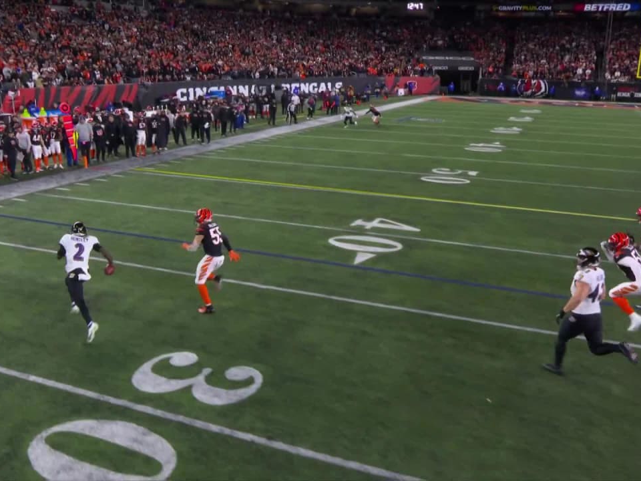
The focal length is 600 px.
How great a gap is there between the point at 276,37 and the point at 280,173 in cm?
3505

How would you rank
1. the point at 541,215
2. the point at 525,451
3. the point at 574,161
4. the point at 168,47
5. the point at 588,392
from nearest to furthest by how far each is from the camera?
the point at 525,451, the point at 588,392, the point at 541,215, the point at 574,161, the point at 168,47

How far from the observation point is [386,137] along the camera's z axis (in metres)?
25.7

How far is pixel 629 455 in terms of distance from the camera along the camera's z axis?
18.1ft

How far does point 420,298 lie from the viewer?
9158 millimetres

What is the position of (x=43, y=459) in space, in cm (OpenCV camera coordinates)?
(-249, 197, 536)

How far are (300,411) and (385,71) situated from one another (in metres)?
50.2

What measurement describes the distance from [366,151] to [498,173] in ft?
17.6

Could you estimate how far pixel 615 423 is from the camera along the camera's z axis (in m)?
6.02

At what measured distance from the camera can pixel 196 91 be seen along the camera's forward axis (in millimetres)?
32894

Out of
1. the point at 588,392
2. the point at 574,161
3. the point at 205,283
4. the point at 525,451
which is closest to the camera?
the point at 525,451

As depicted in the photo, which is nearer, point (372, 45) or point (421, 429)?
point (421, 429)

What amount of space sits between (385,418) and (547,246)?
22.7 ft

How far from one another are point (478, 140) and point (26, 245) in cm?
1912

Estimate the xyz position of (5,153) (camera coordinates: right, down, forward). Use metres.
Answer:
(-8.69, -2.39, 16.48)

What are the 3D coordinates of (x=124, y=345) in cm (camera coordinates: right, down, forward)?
(-247, 132, 754)

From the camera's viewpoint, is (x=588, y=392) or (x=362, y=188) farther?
(x=362, y=188)

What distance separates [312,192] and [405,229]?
3.92 meters

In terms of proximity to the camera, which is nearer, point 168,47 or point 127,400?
point 127,400

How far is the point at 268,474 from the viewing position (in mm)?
5230

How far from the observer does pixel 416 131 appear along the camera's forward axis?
91.5ft

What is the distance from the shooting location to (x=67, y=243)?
7.64 metres

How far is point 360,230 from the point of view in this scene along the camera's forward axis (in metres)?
12.6
